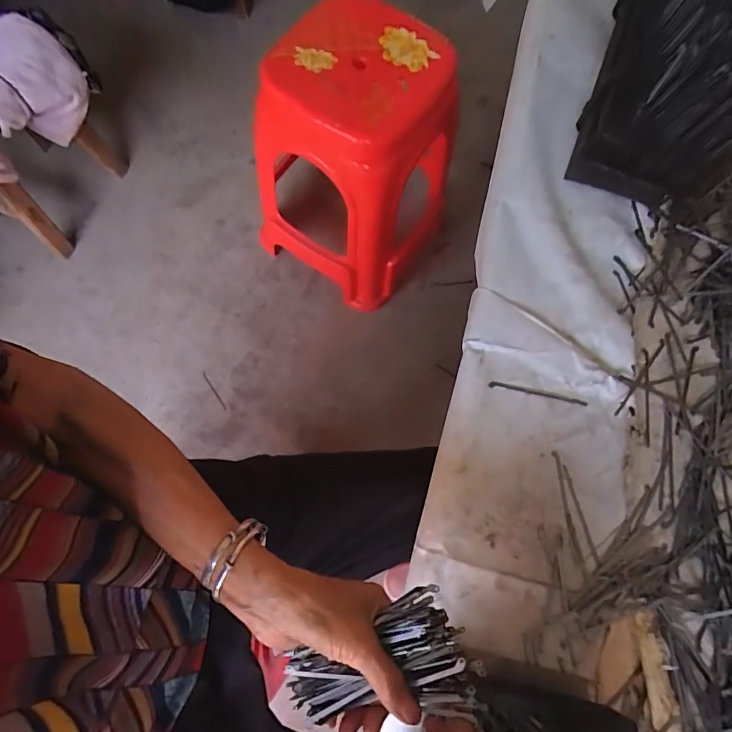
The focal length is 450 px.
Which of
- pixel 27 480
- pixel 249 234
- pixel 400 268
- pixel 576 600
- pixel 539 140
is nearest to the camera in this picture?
pixel 27 480

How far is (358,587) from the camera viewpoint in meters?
0.331

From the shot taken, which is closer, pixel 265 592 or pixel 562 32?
pixel 265 592

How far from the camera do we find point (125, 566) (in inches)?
12.46

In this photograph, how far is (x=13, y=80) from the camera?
39.16 inches

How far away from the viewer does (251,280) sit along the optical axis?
1.221m

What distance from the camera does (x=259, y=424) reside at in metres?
1.127

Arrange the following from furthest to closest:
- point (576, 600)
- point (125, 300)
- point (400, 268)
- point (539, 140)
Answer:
point (125, 300), point (400, 268), point (539, 140), point (576, 600)

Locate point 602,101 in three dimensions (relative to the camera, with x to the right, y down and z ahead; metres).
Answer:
(0.272, -0.302, 0.546)

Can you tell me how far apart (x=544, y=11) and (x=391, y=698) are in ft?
2.681

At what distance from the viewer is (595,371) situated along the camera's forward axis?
1.652ft

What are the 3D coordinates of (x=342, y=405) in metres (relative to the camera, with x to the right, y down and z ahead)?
(-0.057, 0.098, 1.091)

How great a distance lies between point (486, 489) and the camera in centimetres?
46.5

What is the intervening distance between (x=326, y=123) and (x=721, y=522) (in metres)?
0.770

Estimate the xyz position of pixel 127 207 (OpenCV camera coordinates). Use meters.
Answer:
(-0.675, -0.444, 1.295)

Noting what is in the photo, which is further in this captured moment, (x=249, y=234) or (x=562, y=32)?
(x=249, y=234)

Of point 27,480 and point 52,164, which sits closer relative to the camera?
point 27,480

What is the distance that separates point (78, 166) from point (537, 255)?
50.64 inches

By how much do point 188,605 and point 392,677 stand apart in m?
0.213

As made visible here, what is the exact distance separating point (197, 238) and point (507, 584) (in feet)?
3.891

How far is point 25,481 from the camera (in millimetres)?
266

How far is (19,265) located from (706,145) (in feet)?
4.822

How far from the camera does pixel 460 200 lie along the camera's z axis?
1.217 metres
